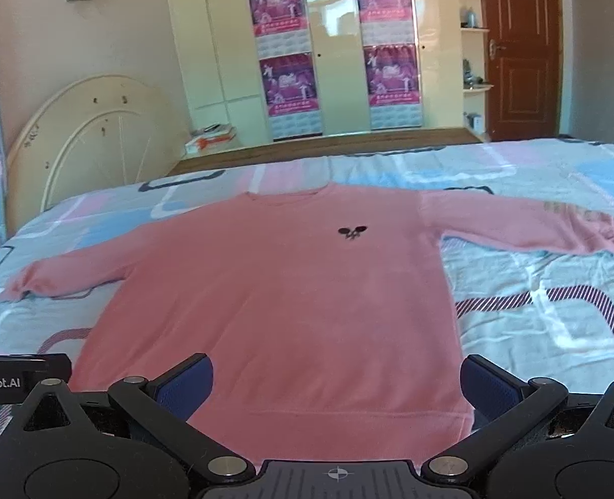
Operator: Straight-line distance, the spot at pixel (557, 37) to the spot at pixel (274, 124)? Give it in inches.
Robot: 109.6 in
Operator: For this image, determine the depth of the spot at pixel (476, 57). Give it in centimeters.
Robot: 273.6 cm
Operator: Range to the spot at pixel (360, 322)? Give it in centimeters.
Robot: 41.6 cm
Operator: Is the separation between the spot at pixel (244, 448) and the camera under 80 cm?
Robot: yep
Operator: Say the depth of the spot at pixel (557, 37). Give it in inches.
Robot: 98.8 in
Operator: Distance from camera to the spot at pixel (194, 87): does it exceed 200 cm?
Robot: yep
